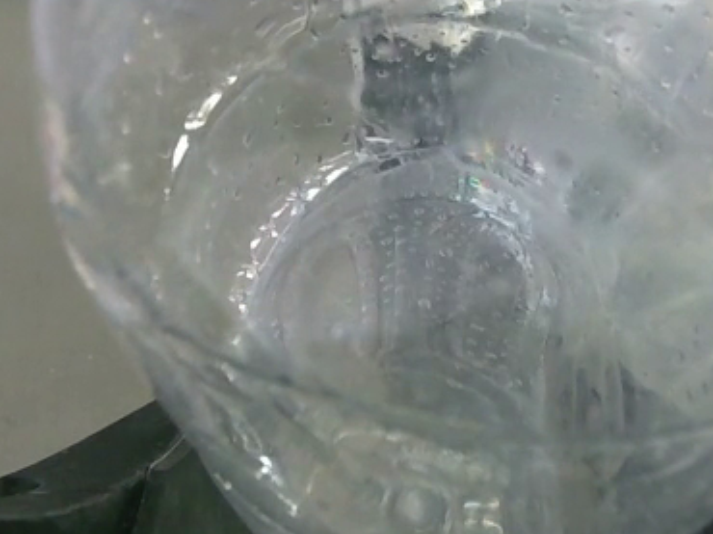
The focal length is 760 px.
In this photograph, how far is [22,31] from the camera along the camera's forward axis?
0.70 m

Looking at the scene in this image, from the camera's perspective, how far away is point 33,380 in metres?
0.49

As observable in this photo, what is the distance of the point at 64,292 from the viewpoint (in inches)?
21.07

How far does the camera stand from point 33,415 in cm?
47.9

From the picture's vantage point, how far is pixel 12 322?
0.52 m

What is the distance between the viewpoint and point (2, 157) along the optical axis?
1.989 ft

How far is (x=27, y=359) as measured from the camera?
502 mm

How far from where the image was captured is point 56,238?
563 millimetres

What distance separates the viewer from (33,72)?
0.67 meters
